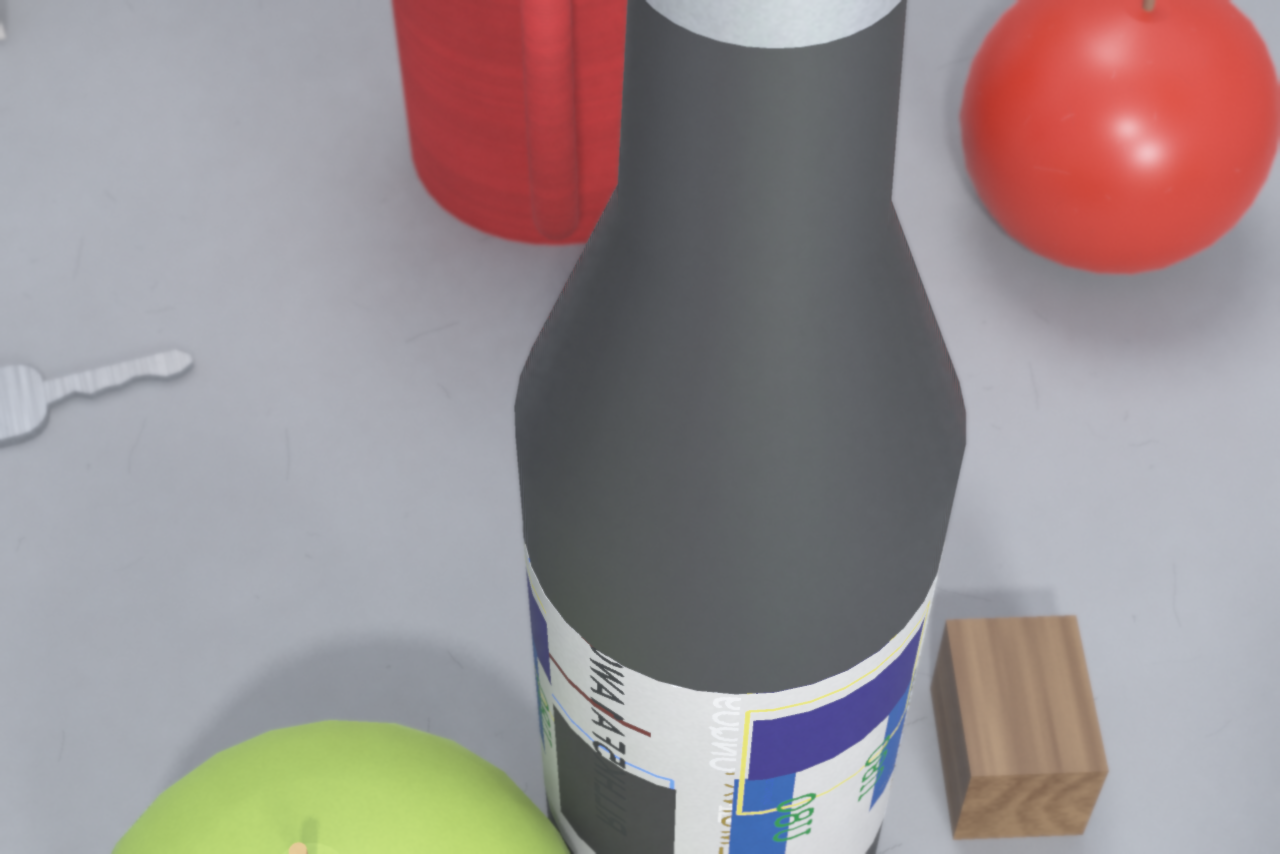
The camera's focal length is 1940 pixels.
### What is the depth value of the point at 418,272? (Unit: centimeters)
45.8 centimetres

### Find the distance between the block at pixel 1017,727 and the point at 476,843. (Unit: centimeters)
11.3 centimetres

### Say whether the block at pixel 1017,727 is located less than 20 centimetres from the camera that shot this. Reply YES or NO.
NO

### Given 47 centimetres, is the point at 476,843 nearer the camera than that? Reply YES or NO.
YES

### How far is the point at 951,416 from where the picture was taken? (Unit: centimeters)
24.8 centimetres

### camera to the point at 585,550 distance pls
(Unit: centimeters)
24.4 centimetres

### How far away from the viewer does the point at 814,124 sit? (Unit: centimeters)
19.7 centimetres

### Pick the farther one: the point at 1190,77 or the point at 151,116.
the point at 151,116

